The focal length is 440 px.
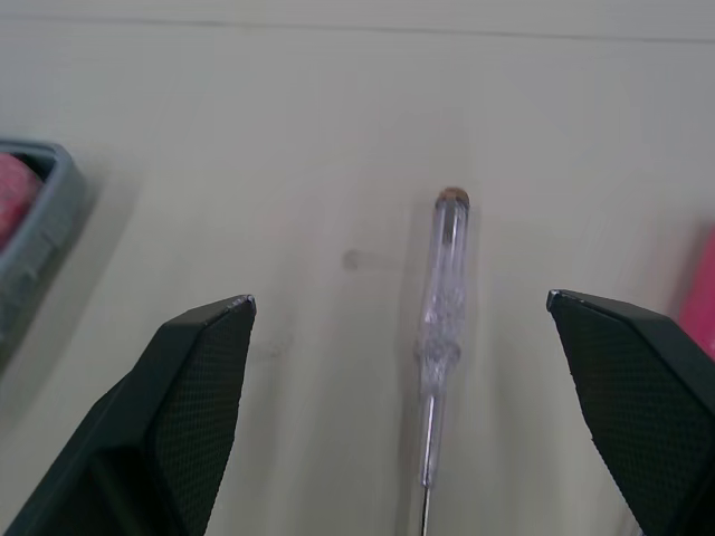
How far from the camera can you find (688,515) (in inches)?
2.36

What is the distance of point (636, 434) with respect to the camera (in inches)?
2.76

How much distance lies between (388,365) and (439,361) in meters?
0.018

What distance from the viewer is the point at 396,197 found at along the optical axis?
0.195 metres

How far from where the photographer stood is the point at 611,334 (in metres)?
0.077

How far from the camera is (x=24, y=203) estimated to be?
0.183 m

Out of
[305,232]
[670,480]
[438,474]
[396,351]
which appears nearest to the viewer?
[670,480]

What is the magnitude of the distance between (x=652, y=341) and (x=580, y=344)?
21mm

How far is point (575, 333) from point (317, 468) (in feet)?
0.303

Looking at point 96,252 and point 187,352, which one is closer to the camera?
point 187,352

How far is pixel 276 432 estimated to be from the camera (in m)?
0.148

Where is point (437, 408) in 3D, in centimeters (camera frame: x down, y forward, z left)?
(4.7, 14.7, -2.5)

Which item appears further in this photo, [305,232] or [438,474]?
[305,232]

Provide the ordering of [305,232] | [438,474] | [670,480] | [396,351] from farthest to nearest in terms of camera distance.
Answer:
1. [305,232]
2. [396,351]
3. [438,474]
4. [670,480]

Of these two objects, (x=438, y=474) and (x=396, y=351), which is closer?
(x=438, y=474)

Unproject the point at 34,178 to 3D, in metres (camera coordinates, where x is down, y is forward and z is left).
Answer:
(-0.039, 0.192, 0.145)

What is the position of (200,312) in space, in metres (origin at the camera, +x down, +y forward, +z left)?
(0.009, 0.085, 0.031)

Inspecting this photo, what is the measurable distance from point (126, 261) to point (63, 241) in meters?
0.029

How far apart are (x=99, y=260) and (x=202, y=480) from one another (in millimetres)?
159

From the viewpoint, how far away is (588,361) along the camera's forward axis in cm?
8.6

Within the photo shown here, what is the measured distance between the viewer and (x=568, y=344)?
3.74 inches

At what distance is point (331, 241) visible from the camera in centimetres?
18.7

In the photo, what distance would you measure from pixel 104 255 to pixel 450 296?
152 millimetres
